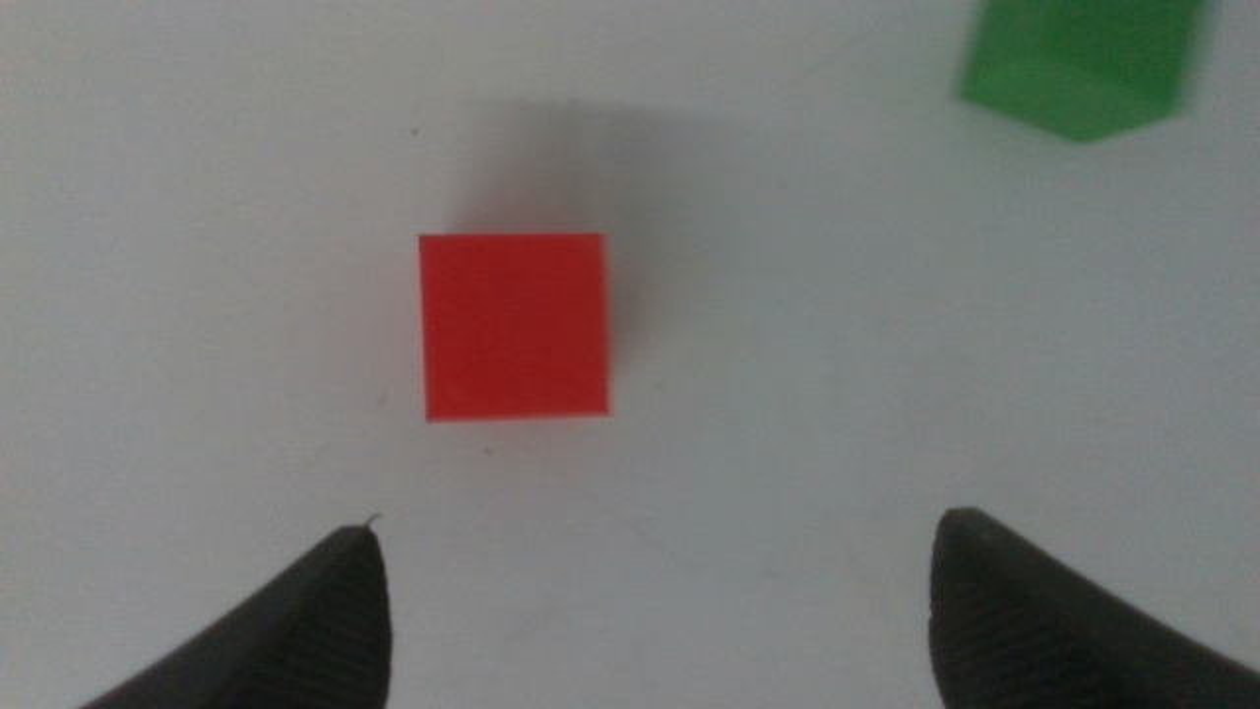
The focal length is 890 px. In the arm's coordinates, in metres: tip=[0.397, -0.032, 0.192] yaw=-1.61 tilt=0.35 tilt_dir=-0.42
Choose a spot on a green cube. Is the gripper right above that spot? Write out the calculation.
Green cube: at (1083, 58)
Going straight down, the gripper lands at: (576, 417)
Offset right in the image ~ 0.149 m
Offset up in the image ~ 0.103 m
Image right, in the arm's axes = (cos(yaw), sin(yaw)) = (cos(-1.61), sin(-1.61)) = (-0.039, -0.999)
Image up, in the arm's axes = (-sin(yaw), cos(yaw)) = (0.999, -0.039)
Move = offset right * image right + offset up * image up = 0.149 * (-0.039, -0.999) + 0.103 * (0.999, -0.039) = (0.097, -0.153) m
Target = tip + move = (0.397, -0.032) + (0.097, -0.153) = (0.494, -0.185) m
Distance to move = sqrt(0.097**2 + (-0.153)**2) = 0.181 m
Lined up (within 0.02 m)? 0.181 >= 0.02, so no
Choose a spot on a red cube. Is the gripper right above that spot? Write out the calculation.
Red cube: at (514, 323)
Going straight down, the gripper lands at: (576, 417)
Offset right in the image ~ -0.019 m
Offset up in the image ~ 0.032 m
Image right, in the arm's axes = (cos(yaw), sin(yaw)) = (cos(-1.61), sin(-1.61)) = (-0.039, -0.999)
Image up, in the arm's axes = (-sin(yaw), cos(yaw)) = (0.999, -0.039)
Move = offset right * image right + offset up * image up = -0.019 * (-0.039, -0.999) + 0.032 * (0.999, -0.039) = (0.033, 0.018) m
Target = tip + move = (0.397, -0.032) + (0.033, 0.018) = (0.430, -0.014) m
Distance to move = sqrt(0.033**2 + 0.018**2) = 0.038 m
Lined up (within 0.02 m)? 0.038 >= 0.02, so no
